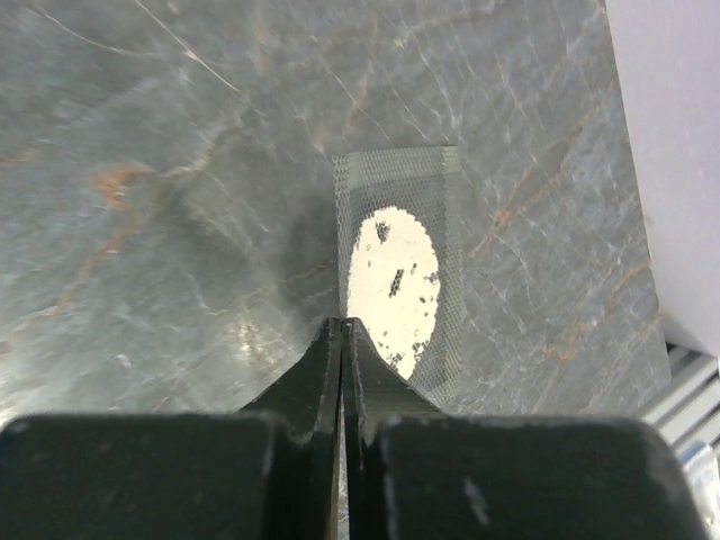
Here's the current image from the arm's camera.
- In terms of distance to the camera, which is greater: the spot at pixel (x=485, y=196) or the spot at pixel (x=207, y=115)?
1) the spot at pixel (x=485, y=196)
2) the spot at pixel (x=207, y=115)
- 1
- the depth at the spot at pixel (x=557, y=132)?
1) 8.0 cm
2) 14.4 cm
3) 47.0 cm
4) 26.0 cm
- 4
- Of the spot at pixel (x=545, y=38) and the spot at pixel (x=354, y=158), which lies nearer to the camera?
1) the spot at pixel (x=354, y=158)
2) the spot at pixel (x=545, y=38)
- 1
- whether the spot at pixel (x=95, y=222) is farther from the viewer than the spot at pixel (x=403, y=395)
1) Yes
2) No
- 1
